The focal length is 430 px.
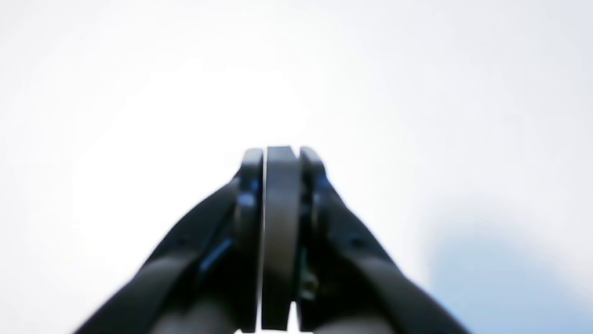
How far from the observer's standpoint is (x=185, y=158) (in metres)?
0.247

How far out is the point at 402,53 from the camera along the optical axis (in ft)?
0.766

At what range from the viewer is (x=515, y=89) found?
20.5 cm

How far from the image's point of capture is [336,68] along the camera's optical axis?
0.243 meters

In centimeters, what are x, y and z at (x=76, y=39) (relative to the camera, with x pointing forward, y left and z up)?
(33.7, 17.3, 9.9)

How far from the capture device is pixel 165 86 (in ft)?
0.913

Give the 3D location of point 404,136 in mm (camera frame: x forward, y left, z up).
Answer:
(215, -53, 15)

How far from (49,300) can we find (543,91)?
286 mm

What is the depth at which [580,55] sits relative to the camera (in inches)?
7.95

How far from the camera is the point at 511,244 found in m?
0.181

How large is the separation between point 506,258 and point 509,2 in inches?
5.13

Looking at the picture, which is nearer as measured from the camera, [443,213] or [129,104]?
[443,213]

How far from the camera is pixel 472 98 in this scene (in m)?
0.210

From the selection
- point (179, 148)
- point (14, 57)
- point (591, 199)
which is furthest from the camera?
point (14, 57)

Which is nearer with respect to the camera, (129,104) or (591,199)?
(591,199)

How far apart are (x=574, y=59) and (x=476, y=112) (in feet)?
0.157

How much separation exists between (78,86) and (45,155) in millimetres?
56

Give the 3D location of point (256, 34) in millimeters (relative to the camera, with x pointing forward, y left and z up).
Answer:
(272, 25, 82)

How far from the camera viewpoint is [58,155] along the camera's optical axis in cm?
29.0

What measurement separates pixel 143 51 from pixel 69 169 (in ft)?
0.316

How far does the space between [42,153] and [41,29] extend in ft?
0.426

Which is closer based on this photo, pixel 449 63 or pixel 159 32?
pixel 449 63

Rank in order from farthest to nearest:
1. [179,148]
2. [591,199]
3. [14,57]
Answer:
1. [14,57]
2. [179,148]
3. [591,199]
